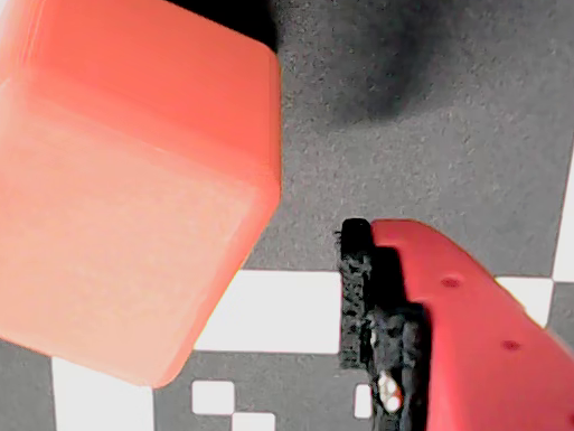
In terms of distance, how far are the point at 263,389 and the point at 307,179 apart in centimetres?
3.1

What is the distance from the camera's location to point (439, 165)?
8.9cm

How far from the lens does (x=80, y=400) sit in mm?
103

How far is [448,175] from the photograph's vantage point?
0.09 metres

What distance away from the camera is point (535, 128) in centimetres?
8.6

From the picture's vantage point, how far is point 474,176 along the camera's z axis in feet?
0.29

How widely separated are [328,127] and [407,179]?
1.2 centimetres

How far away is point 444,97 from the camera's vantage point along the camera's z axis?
3.38 inches

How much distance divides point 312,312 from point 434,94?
0.03 m

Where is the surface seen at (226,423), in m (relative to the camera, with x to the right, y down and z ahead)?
(-0.009, 0.030, 0.104)

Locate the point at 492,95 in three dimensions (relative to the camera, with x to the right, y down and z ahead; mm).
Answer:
(24, -14, 85)

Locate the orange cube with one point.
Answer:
(113, 178)

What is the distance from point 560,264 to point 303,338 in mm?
35

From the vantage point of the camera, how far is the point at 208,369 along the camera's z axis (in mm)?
101

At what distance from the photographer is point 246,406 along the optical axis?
103mm
